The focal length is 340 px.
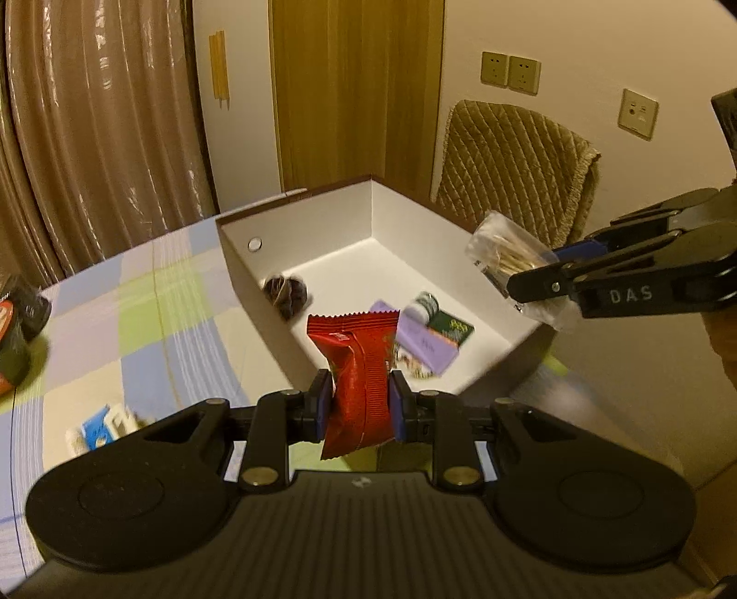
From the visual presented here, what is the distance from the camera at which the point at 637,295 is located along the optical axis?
10.5 centimetres

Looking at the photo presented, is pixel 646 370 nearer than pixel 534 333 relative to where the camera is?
No

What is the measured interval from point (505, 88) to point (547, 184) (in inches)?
10.82

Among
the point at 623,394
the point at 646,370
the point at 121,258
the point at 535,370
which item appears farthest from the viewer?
the point at 623,394

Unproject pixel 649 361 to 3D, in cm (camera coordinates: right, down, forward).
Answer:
(73.5, 17.3, 63.4)

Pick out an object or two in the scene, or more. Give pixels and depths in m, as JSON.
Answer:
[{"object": "red snack packet", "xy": [362, 378], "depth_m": 0.142}, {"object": "white box", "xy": [323, 226], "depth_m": 0.497}, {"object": "green pack", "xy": [454, 330], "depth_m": 0.405}, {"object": "purple pack", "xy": [426, 343], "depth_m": 0.376}]

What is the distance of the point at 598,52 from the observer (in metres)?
0.451

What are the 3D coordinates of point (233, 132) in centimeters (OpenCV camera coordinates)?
(-38.8, -48.9, 91.2)

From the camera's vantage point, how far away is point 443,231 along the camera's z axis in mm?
421

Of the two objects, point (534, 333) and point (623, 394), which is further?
point (623, 394)

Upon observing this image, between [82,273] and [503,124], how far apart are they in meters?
0.973

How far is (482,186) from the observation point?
0.813 m

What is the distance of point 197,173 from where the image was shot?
1.314 m

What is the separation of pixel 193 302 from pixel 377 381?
397mm

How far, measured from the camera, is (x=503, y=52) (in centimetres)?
64.1

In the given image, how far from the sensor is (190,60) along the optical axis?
3.283 ft

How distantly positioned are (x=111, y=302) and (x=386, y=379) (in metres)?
0.515

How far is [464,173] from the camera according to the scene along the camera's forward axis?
0.844m
